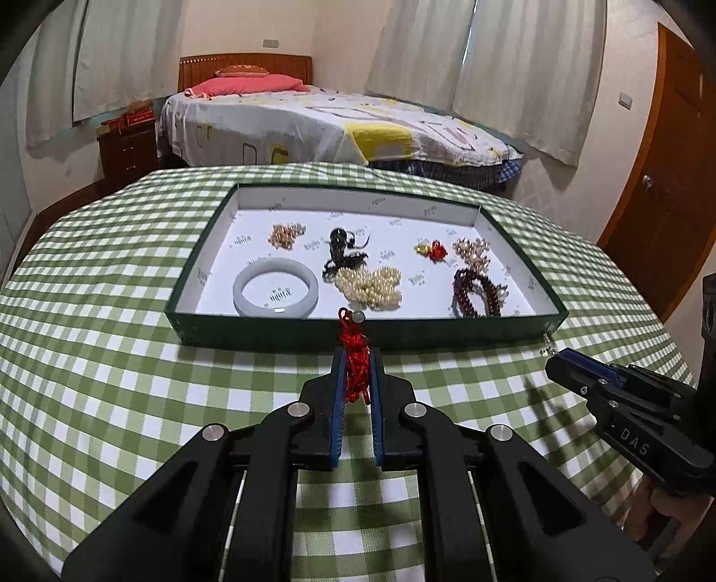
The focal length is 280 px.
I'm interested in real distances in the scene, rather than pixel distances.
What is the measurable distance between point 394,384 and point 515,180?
186.8 centimetres

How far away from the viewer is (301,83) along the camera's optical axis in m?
1.780

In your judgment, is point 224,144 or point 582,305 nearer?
point 582,305

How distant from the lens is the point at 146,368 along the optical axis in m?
0.145

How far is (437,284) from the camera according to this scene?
0.259 m

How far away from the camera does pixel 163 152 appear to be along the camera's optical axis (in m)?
1.594

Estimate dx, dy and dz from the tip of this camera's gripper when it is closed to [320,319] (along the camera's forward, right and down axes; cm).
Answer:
(2.9, -2.2, -1.7)

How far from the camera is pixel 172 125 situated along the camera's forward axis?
50.23 inches

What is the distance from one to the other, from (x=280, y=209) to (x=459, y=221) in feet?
0.799

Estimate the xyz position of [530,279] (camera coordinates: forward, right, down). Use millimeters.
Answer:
(262, 191, -10)

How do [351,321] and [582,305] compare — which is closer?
[351,321]

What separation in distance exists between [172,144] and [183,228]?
178.9cm

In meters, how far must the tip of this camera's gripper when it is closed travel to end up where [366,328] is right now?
0.041

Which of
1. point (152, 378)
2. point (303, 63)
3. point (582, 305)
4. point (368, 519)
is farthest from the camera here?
point (303, 63)

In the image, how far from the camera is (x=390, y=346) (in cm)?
18.9

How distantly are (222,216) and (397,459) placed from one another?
0.891 ft

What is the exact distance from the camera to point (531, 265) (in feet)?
0.859

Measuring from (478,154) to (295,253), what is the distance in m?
1.086

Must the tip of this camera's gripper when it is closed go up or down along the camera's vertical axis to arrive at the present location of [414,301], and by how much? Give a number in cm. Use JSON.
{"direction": "up", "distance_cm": 2.3}

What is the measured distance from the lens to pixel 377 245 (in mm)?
293

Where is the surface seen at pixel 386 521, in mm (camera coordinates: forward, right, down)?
(107, 15, 124)

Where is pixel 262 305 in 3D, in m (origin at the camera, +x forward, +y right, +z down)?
(0.206, -0.075, 0.013)

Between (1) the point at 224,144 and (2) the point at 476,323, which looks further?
(1) the point at 224,144

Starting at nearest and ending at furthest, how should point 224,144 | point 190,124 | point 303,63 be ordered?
point 224,144, point 190,124, point 303,63

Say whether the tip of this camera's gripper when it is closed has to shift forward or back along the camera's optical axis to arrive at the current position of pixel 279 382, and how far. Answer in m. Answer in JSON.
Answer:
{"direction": "forward", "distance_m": 0.033}

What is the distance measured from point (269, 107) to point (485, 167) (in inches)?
37.26

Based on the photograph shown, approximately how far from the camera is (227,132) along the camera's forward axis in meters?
0.808
